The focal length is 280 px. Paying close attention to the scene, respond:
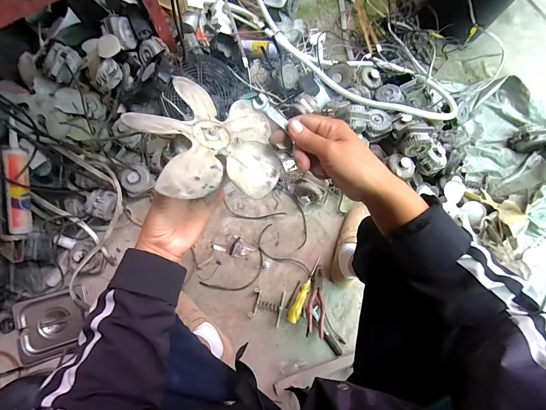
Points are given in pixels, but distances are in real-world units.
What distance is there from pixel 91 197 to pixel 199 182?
1.976 ft

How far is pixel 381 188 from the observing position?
295mm

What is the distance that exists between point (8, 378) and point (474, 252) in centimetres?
103.0

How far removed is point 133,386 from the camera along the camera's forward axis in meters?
0.29

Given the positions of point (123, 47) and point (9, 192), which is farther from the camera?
point (123, 47)

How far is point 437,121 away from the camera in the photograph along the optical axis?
82.7 cm

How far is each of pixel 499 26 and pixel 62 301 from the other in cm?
177.8

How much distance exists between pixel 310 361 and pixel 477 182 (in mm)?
756

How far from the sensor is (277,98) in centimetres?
93.4

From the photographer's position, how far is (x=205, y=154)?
32.6 cm

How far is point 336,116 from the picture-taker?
77.8cm

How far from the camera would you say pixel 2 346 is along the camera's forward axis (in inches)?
29.02

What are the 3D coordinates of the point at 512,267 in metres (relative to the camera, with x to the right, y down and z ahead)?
(0.590, 0.155, 0.697)

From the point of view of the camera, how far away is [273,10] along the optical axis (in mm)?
964

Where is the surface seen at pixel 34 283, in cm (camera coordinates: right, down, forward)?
(-65.4, 21.5, 77.5)

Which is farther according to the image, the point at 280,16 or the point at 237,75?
the point at 280,16

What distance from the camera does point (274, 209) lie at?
878 millimetres

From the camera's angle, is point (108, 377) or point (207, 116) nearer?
point (108, 377)

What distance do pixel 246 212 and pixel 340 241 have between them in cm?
29.5

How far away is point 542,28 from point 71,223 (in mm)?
1779

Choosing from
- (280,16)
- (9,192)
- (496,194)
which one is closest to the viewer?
(9,192)

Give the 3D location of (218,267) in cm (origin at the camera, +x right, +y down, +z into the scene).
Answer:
(-16.0, 18.1, 82.4)

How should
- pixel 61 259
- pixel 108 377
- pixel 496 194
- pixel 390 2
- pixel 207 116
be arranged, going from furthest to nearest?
pixel 390 2
pixel 496 194
pixel 61 259
pixel 207 116
pixel 108 377
